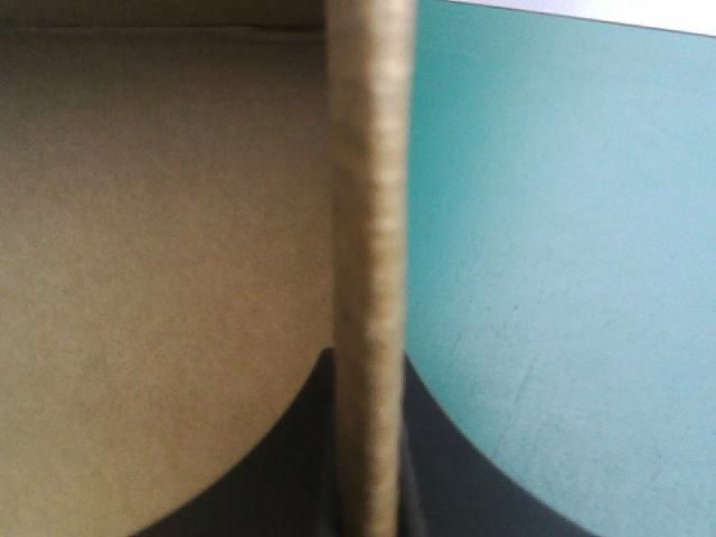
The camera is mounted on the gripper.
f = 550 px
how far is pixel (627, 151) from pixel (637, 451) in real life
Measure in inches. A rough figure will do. roughly 8in
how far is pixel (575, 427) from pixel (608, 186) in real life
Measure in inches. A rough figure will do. roughly 6in
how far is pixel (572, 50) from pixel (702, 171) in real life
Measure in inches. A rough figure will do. roughly 5in
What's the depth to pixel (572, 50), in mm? roughly 434mm
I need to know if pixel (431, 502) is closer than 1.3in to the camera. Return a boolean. false
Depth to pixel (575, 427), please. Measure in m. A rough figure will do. roughly 0.33m
